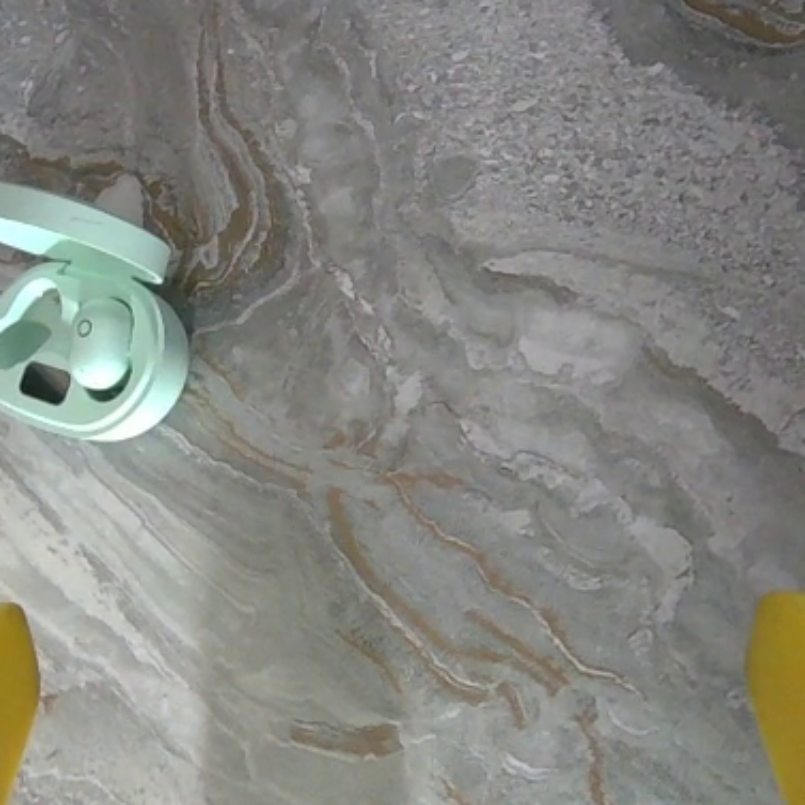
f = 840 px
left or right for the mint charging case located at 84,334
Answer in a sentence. To reach the mint charging case located at 84,334, the hand has to go left.
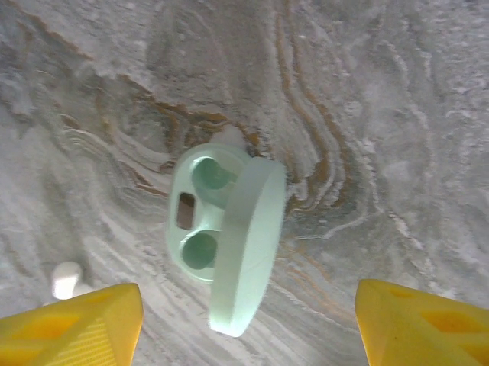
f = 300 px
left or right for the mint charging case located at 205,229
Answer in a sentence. To reach the mint charging case located at 205,229, the hand has to go left.
